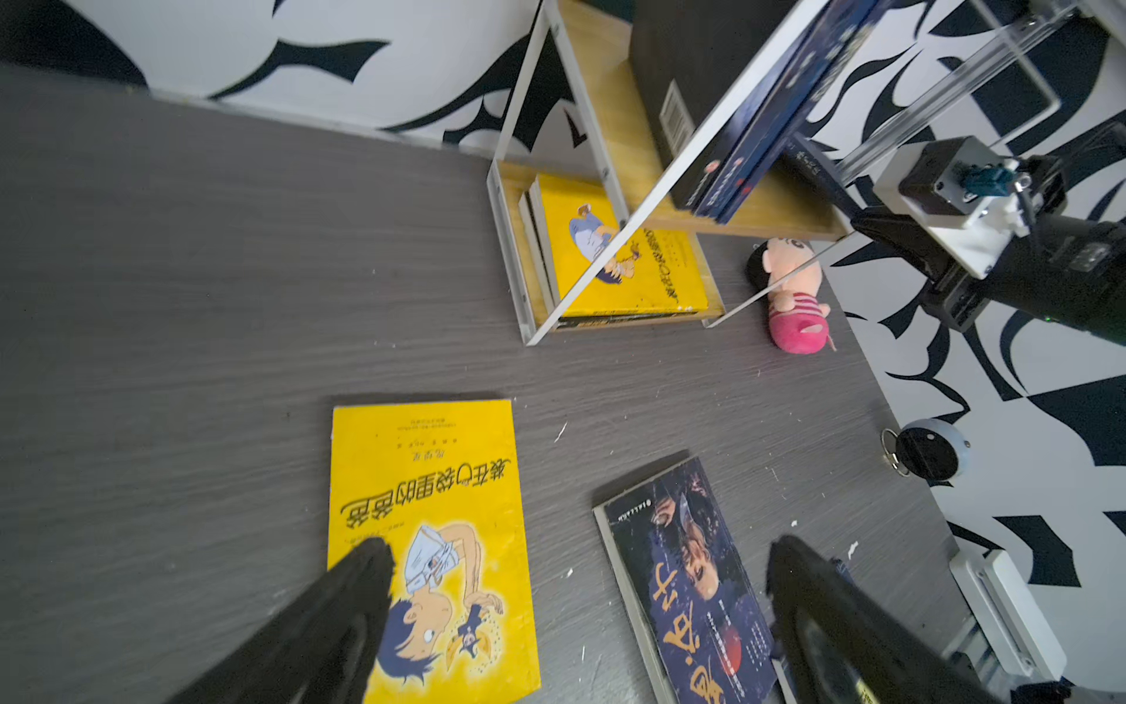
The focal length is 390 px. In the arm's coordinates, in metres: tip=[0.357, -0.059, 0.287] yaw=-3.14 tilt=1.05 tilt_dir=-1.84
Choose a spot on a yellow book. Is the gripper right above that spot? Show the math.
Yellow book: pixel (424, 490)
Where the gripper would land: (429, 575)
Gap right in the picture ~ -0.013 m
Gap up in the picture ~ 0.055 m
Picture right, in the arm's axes = (cos(yaw), sin(yaw)) = (cos(-3.14), sin(-3.14)) = (-1.000, -0.002)
Picture up, in the arm's axes = (-sin(yaw), cos(yaw)) = (0.002, -1.000)
Move = gap right * picture right + gap up * picture up = -0.013 * (-1.000, -0.002) + 0.055 * (0.002, -1.000) = (0.013, -0.055) m
New position = tip + move = (0.357, -0.059) + (0.013, -0.055) = (0.370, -0.114) m
Distance to move = sqrt(0.013**2 + (-0.055)**2) = 0.057 m
Lined up (within 0.02 m)? 0.057 >= 0.02, so no
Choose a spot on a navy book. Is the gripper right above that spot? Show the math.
Navy book: pixel (834, 40)
Where the gripper would land: (429, 575)
Gap right in the picture ~ 0.106 m
Gap up in the picture ~ 0.202 m
Picture right, in the arm's axes = (cos(yaw), sin(yaw)) = (cos(-3.14), sin(-3.14)) = (-1.000, -0.002)
Picture up, in the arm's axes = (-sin(yaw), cos(yaw)) = (0.002, -1.000)
Move = gap right * picture right + gap up * picture up = 0.106 * (-1.000, -0.002) + 0.202 * (0.002, -1.000) = (-0.106, -0.202) m
New position = tip + move = (0.357, -0.059) + (-0.106, -0.202) = (0.251, -0.261) m
Distance to move = sqrt((-0.106)**2 + (-0.202)**2) = 0.228 m
Lined up (within 0.02 m)? 0.228 >= 0.02, so no
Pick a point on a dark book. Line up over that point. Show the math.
Dark book: pixel (701, 632)
Where the gripper would land: (429, 575)
Gap right in the picture ~ 0.254 m
Gap up in the picture ~ -0.043 m
Picture right, in the arm's axes = (cos(yaw), sin(yaw)) = (cos(-3.14), sin(-3.14)) = (-1.000, -0.002)
Picture up, in the arm's axes = (-sin(yaw), cos(yaw)) = (0.002, -1.000)
Move = gap right * picture right + gap up * picture up = 0.254 * (-1.000, -0.002) + (-0.043) * (0.002, -1.000) = (-0.254, 0.042) m
New position = tip + move = (0.357, -0.059) + (-0.254, 0.042) = (0.103, -0.017) m
Distance to move = sqrt((-0.254)**2 + 0.042**2) = 0.257 m
Lined up already (within 0.02 m)? 0.257 >= 0.02, so no
